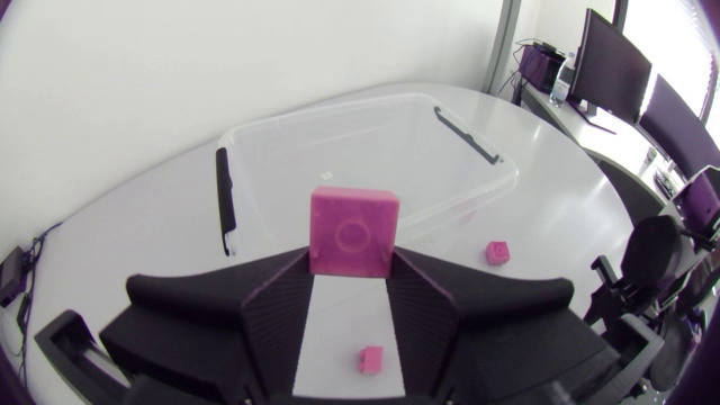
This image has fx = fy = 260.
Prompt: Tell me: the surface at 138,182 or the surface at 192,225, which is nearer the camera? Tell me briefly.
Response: The surface at 192,225, it seems.

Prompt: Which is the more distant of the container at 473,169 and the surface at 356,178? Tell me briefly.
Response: The surface at 356,178 is more distant.

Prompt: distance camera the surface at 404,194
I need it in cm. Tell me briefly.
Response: It's 41.7 cm away.

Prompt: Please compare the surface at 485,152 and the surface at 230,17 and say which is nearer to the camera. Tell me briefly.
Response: The nearer one is the surface at 485,152.

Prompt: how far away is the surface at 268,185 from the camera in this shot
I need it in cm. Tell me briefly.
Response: 30.8 cm, roughly.

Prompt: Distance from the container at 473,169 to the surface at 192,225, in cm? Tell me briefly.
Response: Straight line: 43.6 cm.

